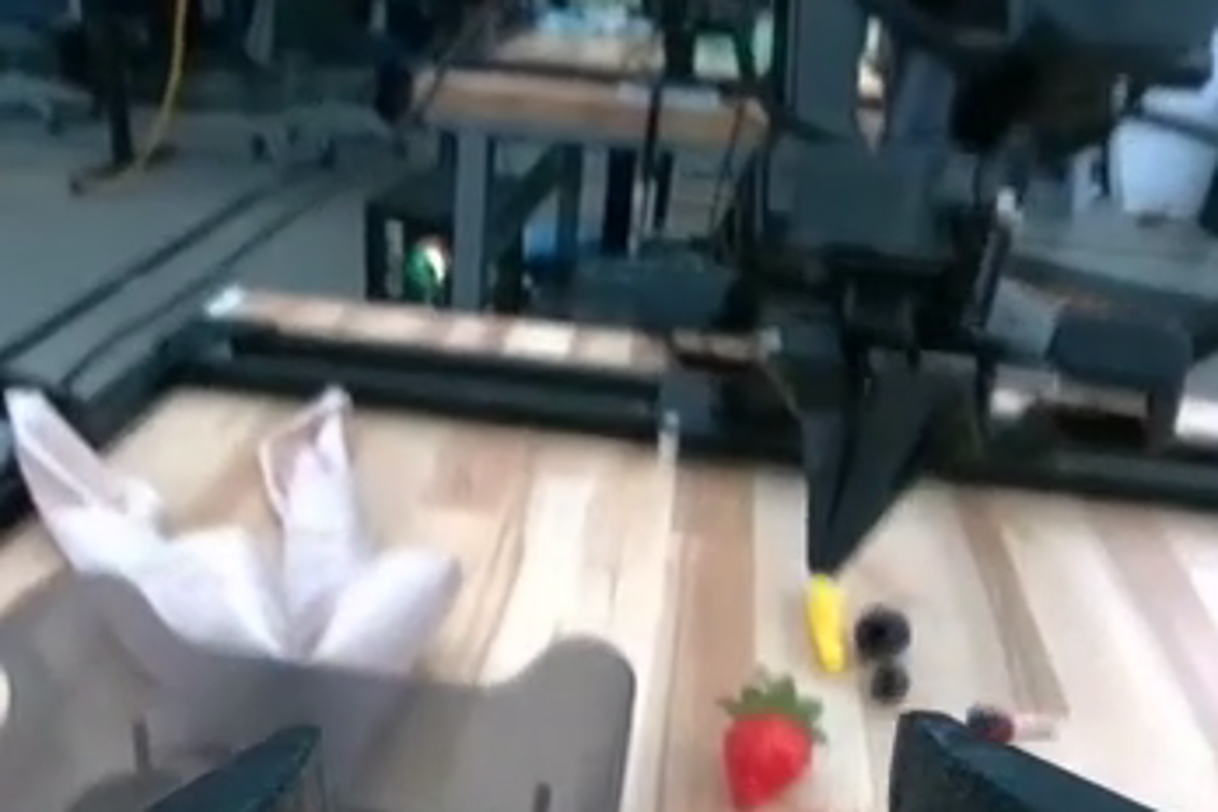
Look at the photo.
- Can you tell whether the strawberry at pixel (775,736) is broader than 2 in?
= no
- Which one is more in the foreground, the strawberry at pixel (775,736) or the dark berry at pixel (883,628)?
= strawberry
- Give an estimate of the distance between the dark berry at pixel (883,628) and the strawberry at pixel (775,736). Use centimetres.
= 11.3
